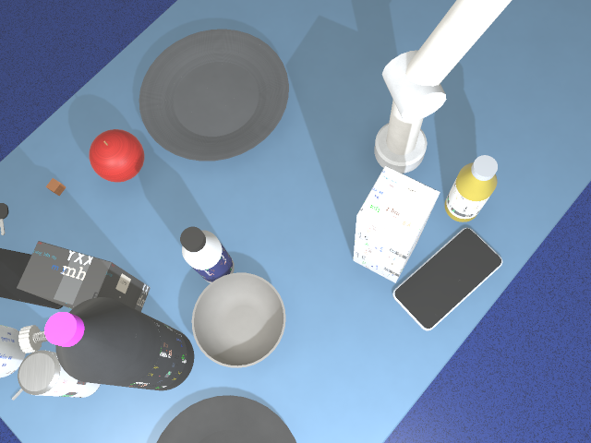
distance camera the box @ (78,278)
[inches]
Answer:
approx. 26.9 inches
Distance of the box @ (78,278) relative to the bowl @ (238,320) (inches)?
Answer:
approx. 9.1 inches
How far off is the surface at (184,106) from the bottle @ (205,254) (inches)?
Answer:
approx. 12.8 inches
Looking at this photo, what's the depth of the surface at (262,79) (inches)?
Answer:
approx. 36.4 inches
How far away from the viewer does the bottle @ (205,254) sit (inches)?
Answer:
approx. 27.9 inches
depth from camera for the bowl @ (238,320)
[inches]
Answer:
approx. 31.4 inches
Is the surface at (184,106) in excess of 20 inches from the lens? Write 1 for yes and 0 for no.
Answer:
1
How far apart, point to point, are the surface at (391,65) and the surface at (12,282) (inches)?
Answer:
approx. 25.3 inches
